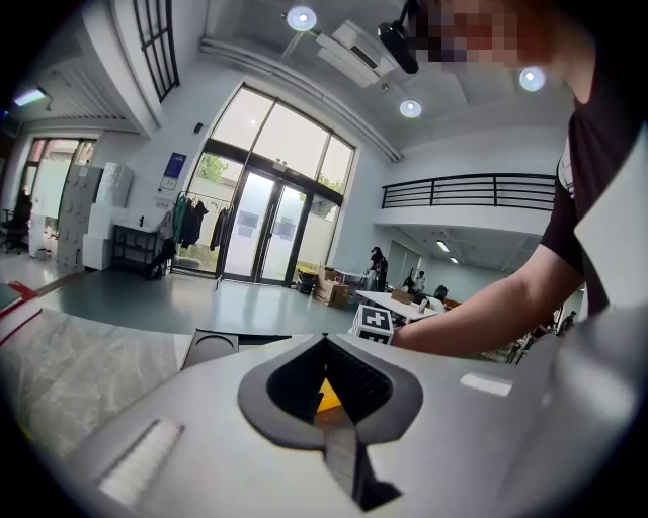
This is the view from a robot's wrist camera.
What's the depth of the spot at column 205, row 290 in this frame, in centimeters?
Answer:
206.4 cm
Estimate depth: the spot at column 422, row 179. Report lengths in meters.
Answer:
3.394 m
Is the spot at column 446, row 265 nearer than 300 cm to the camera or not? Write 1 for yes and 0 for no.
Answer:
0
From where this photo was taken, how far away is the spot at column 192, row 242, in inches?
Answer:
81.6 in
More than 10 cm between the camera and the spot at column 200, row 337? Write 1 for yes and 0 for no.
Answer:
1
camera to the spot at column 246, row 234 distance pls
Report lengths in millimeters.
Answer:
2941 mm
